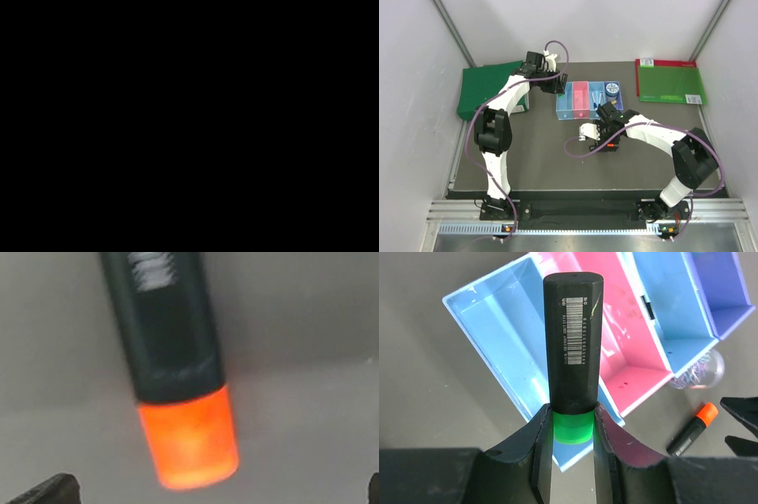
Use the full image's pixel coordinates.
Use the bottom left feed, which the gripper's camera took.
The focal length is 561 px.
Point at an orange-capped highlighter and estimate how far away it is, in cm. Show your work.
Position in the image: (158, 295)
Edges: (114, 314), (209, 293)
Size in the image = sqrt((209 - 114)^2 + (314 - 293)^2) = 97 px
Actual size ≈ 2.6 cm
Distance = focal length * actual size / size in the image = 561 * 2.6 / 97 = 15.0 cm
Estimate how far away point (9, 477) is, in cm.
18.4
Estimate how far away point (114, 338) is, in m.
0.17
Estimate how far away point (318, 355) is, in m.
0.18
